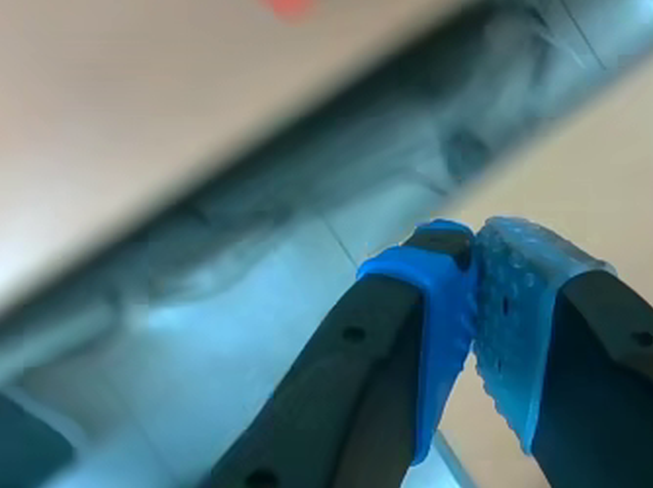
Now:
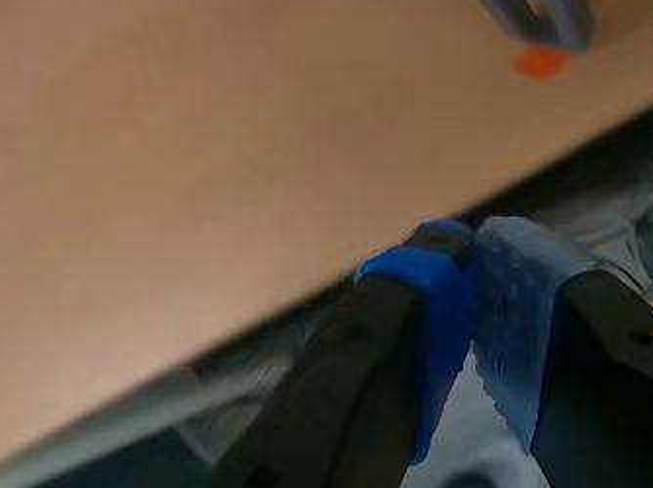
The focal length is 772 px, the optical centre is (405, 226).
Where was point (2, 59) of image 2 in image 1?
out of view
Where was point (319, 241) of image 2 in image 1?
[84, 200]
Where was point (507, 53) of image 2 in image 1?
out of view
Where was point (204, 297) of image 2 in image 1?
out of view
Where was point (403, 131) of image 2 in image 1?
[158, 78]
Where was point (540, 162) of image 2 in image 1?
[302, 102]
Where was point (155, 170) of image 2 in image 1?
out of view
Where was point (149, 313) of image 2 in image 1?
out of view
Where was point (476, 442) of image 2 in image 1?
hidden
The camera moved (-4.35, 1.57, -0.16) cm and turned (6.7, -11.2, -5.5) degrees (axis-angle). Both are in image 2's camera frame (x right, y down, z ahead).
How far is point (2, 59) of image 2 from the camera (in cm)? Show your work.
Same point in image 1: out of view, so can't triangulate
Depth ≈ 51.9 cm
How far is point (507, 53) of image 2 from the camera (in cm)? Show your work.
Same point in image 1: out of view, so can't triangulate
Depth ≈ 42.7 cm
